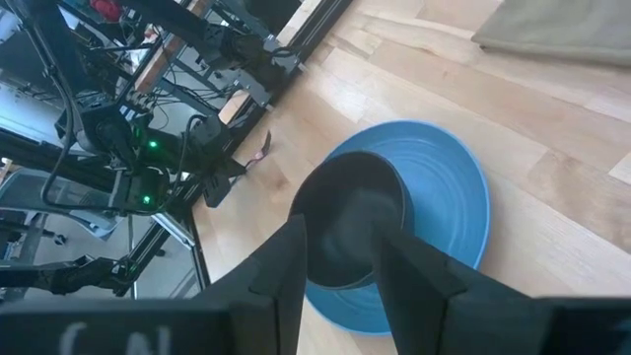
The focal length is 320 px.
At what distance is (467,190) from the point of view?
1.081 feet

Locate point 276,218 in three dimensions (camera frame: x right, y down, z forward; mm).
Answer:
(-65, 66, 532)

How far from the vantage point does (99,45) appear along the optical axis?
6.362ft

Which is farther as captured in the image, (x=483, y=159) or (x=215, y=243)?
(x=215, y=243)

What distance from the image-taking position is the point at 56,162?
55.1 cm

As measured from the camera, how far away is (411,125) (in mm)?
389

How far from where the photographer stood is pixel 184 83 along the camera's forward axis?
2122 mm

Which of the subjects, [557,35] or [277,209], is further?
[277,209]

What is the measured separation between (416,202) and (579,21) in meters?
0.25

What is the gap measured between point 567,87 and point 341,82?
331 mm

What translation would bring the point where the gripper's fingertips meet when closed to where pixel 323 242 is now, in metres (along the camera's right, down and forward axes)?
(-0.001, 0.056, 0.270)

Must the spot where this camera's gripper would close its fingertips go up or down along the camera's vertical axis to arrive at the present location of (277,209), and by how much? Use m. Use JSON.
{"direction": "down", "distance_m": 0.033}

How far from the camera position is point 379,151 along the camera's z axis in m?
0.43

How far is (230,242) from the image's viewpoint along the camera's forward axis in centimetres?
59.0

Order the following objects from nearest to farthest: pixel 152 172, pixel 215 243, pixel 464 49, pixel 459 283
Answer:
pixel 459 283 < pixel 464 49 < pixel 152 172 < pixel 215 243

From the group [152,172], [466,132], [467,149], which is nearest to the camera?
[467,149]

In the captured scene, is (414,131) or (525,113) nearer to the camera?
(525,113)

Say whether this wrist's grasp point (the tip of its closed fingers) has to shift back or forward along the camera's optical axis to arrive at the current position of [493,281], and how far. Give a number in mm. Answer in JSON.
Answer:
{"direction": "back", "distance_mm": 47}

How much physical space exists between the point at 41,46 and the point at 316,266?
0.44m

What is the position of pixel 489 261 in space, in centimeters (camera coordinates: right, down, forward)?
(16.6, 7.9, 30.5)

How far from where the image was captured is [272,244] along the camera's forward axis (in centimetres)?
8.0

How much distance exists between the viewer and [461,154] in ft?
1.10

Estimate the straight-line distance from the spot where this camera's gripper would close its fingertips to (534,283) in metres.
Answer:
0.26

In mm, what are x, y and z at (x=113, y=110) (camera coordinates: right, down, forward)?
(-286, -96, 450)

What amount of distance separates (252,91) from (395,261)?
64.0 centimetres

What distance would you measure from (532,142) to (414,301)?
325mm

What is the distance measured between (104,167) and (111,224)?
202.5 cm
